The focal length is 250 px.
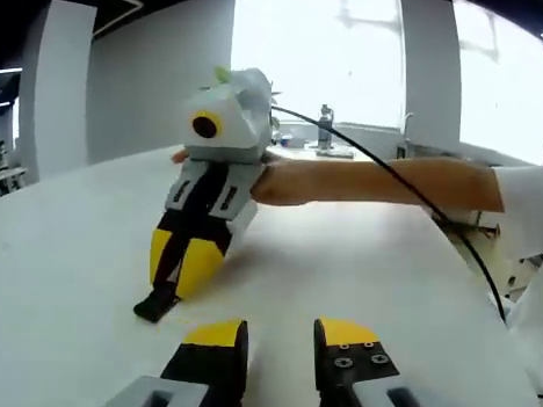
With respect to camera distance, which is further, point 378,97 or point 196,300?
point 378,97

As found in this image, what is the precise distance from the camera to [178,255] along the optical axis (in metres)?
0.200

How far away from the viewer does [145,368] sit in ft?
0.364

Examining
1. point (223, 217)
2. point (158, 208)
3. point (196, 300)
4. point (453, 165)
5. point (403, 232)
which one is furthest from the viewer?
point (158, 208)

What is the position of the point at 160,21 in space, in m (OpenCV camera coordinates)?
(-1.329, -2.193, 2.125)

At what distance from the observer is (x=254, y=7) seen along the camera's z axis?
199.8 cm

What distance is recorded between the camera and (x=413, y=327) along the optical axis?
5.65 inches

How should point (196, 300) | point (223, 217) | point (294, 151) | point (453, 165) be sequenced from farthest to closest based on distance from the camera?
point (294, 151)
point (453, 165)
point (223, 217)
point (196, 300)

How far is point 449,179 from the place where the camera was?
0.754ft

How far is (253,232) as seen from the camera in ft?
0.985

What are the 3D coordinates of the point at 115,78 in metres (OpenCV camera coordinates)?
(-2.062, -1.666, 2.458)

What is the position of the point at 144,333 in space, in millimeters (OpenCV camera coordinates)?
(-89, 90, 138)

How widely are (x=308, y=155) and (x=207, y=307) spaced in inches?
35.32

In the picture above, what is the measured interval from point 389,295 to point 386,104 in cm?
239.1

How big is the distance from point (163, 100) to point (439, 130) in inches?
115.53

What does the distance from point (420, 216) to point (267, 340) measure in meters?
0.341

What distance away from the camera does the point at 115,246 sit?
24.8cm

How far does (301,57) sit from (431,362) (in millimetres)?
2533

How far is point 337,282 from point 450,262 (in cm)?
14.9

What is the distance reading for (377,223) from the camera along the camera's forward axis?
1.089ft

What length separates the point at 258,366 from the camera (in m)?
0.123

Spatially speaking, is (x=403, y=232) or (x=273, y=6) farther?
(x=273, y=6)

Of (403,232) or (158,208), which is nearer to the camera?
(403,232)
